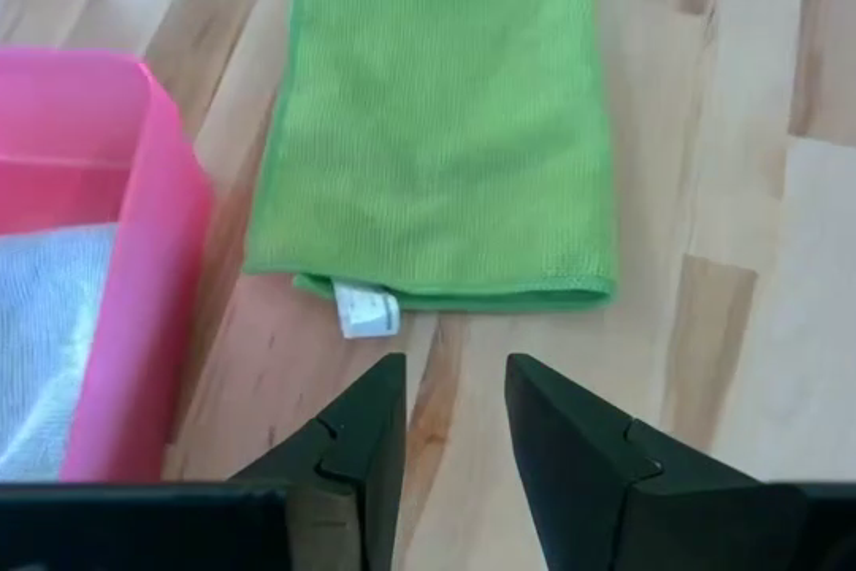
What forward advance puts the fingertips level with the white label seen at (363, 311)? approx. 9.5 centimeters
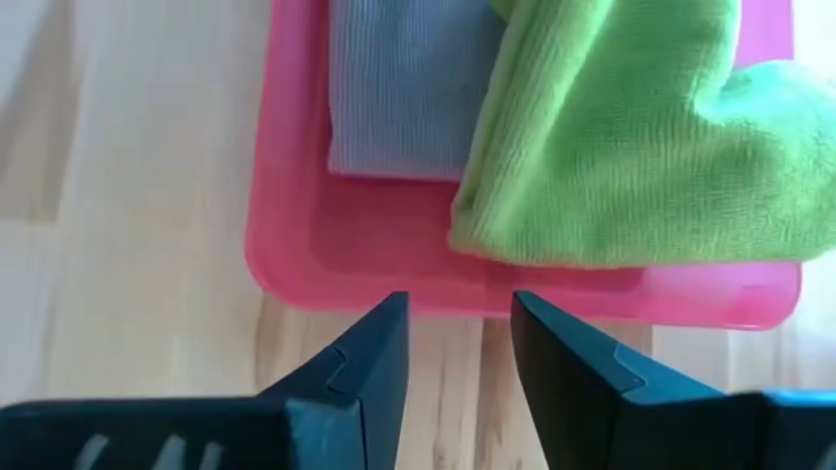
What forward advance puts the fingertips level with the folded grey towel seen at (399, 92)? approx. 9.8 centimeters
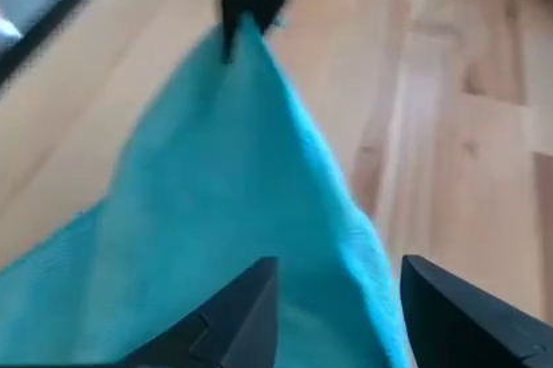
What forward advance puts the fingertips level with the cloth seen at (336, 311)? approx. 5.6 centimeters
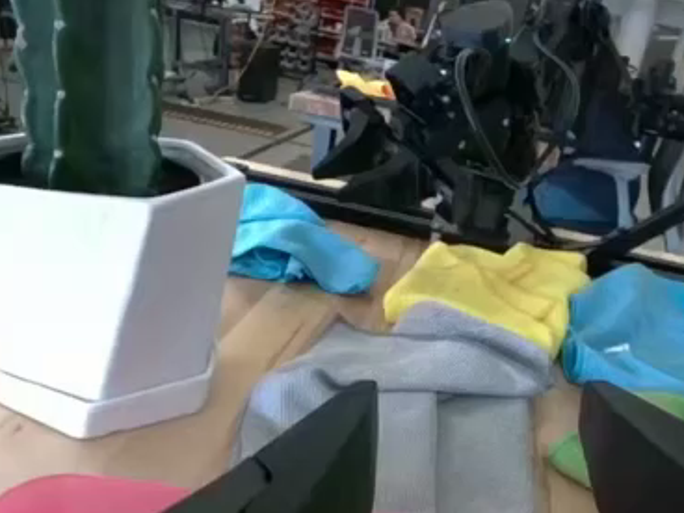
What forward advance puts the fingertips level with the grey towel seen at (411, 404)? approx. 24.5 centimeters
